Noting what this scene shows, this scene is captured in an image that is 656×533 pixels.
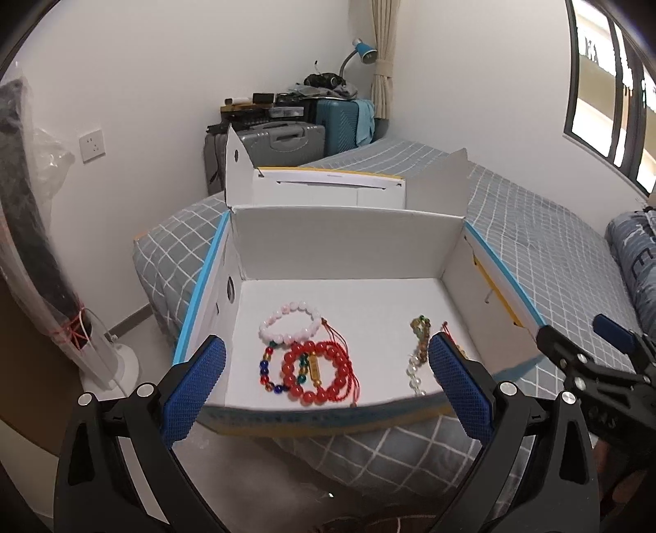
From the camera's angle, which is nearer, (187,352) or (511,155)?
(187,352)

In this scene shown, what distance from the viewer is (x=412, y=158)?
1.042 meters

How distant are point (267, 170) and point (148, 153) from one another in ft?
1.783

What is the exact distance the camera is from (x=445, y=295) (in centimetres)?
37.4

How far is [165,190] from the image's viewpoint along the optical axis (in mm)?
771

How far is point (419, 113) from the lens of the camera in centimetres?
111.7

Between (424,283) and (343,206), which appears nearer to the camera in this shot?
(343,206)

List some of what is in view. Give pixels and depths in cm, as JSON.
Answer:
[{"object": "open box", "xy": [349, 229], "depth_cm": 32.6}]

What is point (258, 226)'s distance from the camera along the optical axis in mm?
308

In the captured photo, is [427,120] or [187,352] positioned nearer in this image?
[187,352]

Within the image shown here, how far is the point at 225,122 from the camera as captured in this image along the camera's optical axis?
2.492 feet

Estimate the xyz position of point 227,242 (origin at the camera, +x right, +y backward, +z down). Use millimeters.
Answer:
(-116, -281, -32)

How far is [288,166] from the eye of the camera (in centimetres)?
88.1

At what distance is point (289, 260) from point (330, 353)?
0.141 m

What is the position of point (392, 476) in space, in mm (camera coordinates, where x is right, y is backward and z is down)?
(71, -194, 221)

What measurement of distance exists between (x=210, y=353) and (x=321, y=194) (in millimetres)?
473

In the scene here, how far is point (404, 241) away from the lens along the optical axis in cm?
34.8

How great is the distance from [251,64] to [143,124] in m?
0.498
